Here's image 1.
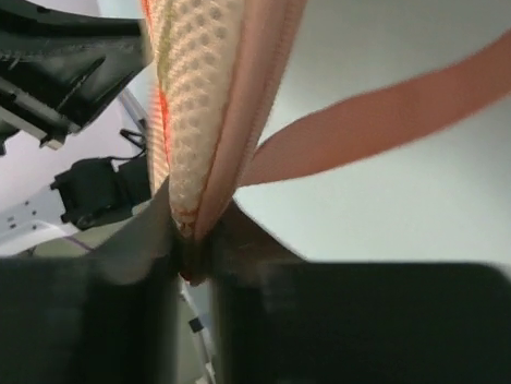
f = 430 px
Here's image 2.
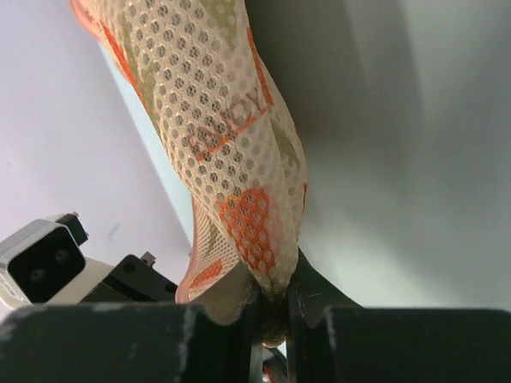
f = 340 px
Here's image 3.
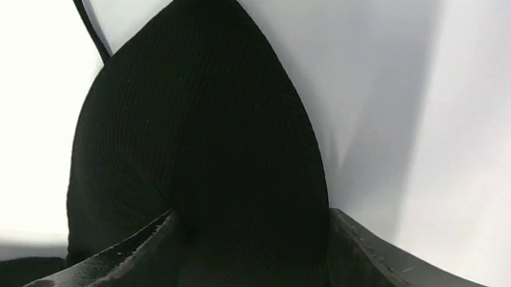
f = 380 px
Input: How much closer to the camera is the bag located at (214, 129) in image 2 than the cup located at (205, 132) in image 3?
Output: 47 mm.
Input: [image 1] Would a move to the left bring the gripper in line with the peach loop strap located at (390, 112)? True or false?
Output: False.
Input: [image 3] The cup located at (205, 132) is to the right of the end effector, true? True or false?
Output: False.
